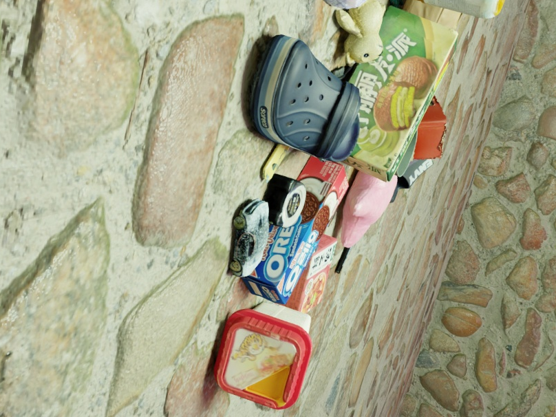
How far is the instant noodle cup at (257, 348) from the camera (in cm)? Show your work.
Edges: (278, 304), (251, 401)
Physical size ≈ 13.5 cm
Apparent size = √((278 - 251)² + (401 - 304)²) = 101 px
Focal length ≈ 630 px
Depth = focal length × physical size / apparent size = 630 × 13.5 / 101 = 84.2 cm
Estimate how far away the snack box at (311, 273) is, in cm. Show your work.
Edges: (336, 238), (297, 310)
Physical size ≈ 12.9 cm
Apparent size = √((336 - 297)² + (310 - 238)²) = 82 px
Depth = focal length × physical size / apparent size = 630 × 12.9 / 82 = 99.1 cm
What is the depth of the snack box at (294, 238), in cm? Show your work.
Edges: (334, 162), (261, 297)
Physical size ≈ 21.1 cm
Apparent size = √((334 - 261)² + (297 - 162)²) = 153 px
Depth = focal length × physical size / apparent size = 630 × 21.1 / 153 = 86.9 cm
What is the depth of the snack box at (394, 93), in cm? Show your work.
Edges: (423, 17), (354, 167)
Physical size ≈ 24.2 cm
Apparent size = √((423 - 354)² + (167 - 17)²) = 165 px
Depth = focal length × physical size / apparent size = 630 × 24.2 / 165 = 92.4 cm
